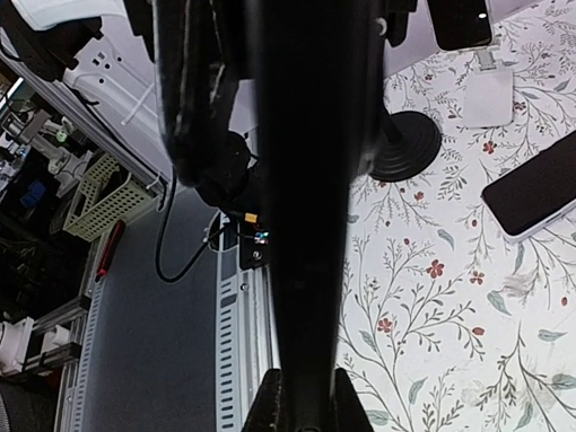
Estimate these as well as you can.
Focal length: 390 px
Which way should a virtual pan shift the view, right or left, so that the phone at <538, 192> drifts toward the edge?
left

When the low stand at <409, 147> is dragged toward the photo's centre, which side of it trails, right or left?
right

